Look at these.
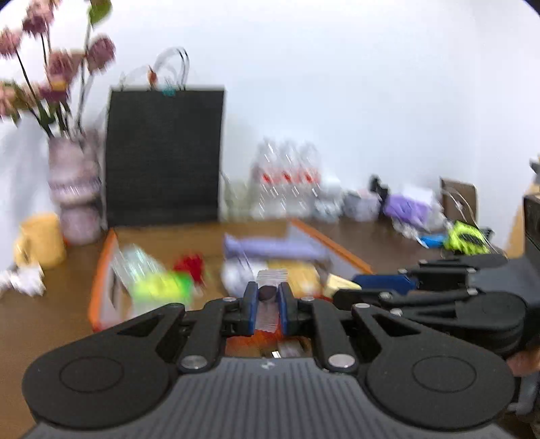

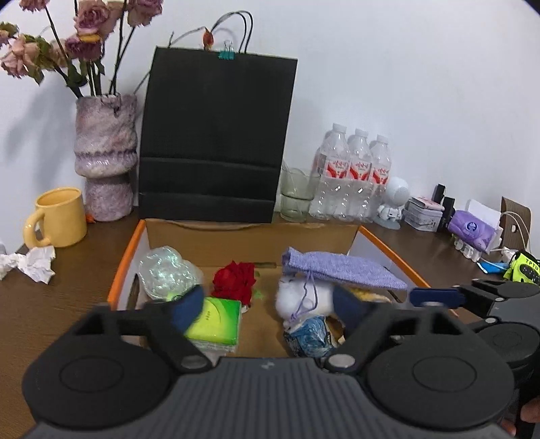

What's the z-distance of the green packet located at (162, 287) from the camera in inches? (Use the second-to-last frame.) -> Looks like 9.8 inches.
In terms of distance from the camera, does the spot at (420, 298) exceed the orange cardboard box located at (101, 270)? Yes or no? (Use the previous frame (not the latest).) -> No
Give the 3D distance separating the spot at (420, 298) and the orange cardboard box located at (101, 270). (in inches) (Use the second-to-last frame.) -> Approximately 12.4 inches.
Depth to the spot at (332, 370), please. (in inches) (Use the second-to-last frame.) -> I'd estimate 2.2 inches.
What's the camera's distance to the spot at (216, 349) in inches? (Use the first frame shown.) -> 2.6 inches, roughly.
